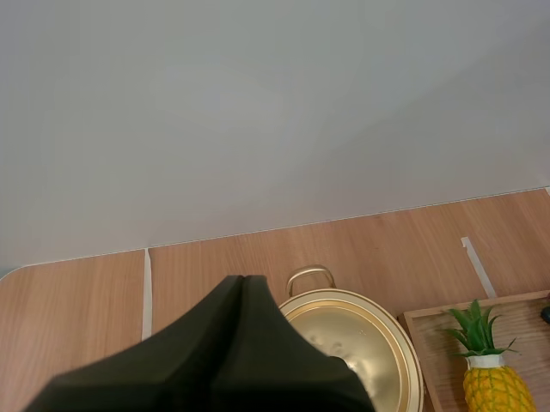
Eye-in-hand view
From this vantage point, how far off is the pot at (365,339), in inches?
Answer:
About 13.5 in.
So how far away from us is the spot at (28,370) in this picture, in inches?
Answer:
Maybe 15.9 in.
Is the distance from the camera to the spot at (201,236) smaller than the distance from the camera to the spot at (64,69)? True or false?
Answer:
False.
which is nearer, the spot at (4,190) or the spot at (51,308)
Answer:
the spot at (4,190)
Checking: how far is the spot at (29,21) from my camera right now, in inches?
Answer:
Somewhere near 7.9 in.
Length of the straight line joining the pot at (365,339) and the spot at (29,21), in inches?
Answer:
roughly 14.7 in
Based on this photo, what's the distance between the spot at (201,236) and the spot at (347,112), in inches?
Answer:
It's about 10.9 in.
